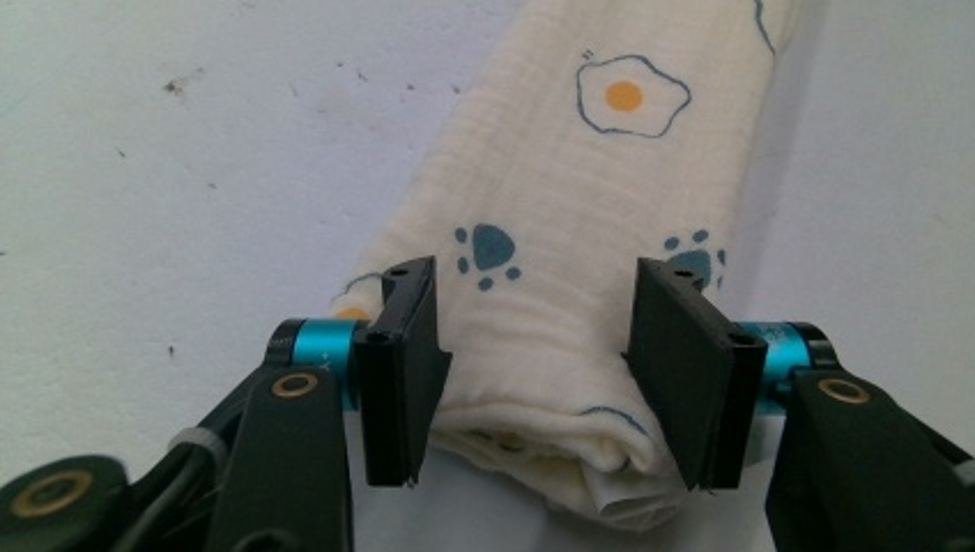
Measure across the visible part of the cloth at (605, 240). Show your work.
Real size ≈ 7.4 cm
Edges: (406, 194), (722, 268)
Apparent size = √((722 - 406)² + (268 - 194)²) = 325 px
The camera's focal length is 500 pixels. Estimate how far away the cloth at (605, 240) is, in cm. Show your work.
Distance from the camera = focal length × real size / apparent size = 500 × 7.4 / 325 = 11.4 cm
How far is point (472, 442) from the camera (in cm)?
8.8
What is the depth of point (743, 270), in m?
0.122
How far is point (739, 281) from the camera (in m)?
0.120
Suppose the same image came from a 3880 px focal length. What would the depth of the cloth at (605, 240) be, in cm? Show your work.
Distance from the camera = focal length × real size / apparent size = 3880 × 7.4 / 325 = 88.3 cm
